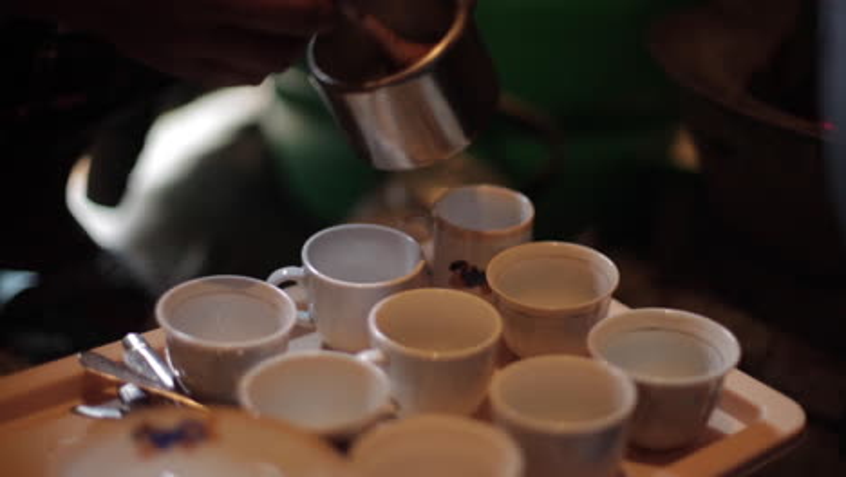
The cup rim at (329, 356) or the point at (26, 206), farther from camera? Answer: My answer is the point at (26, 206).
The metal spoon at (132, 378) or the point at (4, 259), farther from camera? Answer: My answer is the point at (4, 259).
The point at (69, 138) or the point at (673, 335), farther from camera? Answer: My answer is the point at (69, 138).
Please tell me the depth of the cup handle at (297, 280) as seen from the camera. Answer: It's 823 millimetres away.
What's the camera depth reading for the ceramic mug at (353, 277)? Answer: 835 millimetres, roughly.
